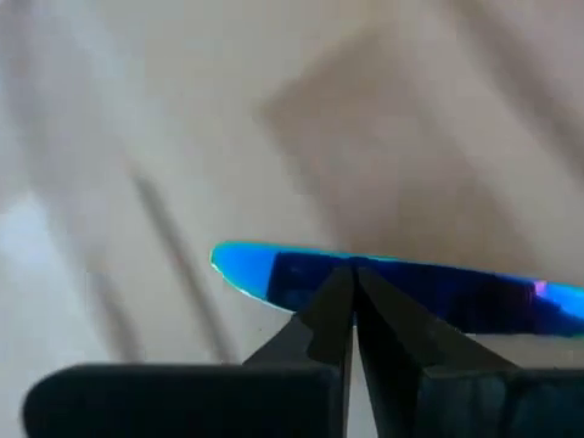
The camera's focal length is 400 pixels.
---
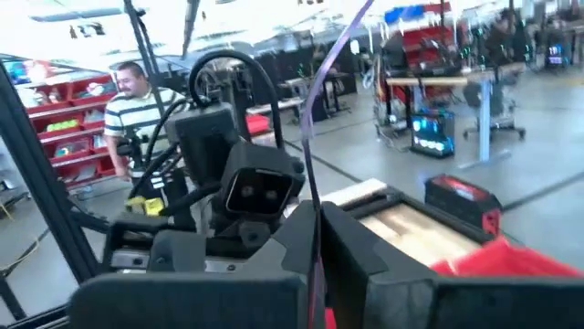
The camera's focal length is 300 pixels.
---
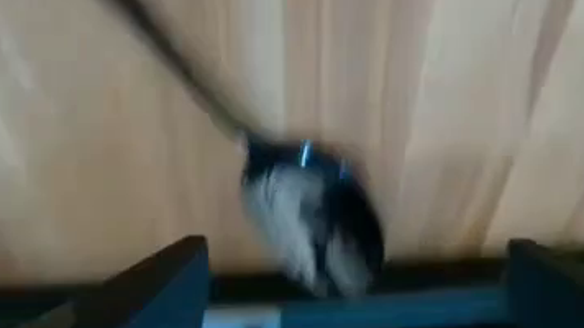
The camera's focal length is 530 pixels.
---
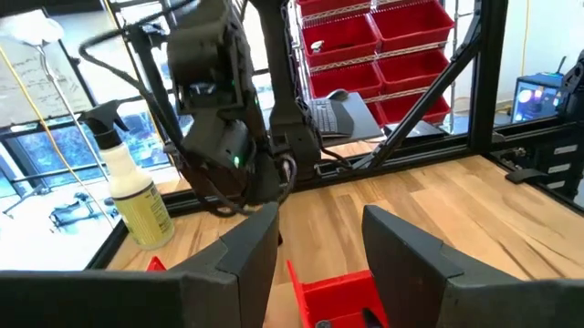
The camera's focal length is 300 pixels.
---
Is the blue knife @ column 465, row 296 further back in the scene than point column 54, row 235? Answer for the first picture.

No.

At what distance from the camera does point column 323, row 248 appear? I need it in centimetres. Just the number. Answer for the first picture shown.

11.6

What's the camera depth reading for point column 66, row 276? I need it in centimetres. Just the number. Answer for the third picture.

22.3

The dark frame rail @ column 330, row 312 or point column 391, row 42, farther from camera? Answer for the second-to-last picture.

dark frame rail @ column 330, row 312

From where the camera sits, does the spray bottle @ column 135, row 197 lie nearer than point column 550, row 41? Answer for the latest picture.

Yes.

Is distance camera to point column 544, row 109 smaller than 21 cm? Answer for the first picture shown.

Yes.

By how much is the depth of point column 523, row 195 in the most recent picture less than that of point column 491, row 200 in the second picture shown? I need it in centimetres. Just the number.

135.9

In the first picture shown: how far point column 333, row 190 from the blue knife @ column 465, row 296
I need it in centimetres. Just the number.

4.6

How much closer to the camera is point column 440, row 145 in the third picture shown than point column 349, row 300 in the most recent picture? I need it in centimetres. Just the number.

14.0

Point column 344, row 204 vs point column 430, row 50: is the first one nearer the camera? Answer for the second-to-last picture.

No.

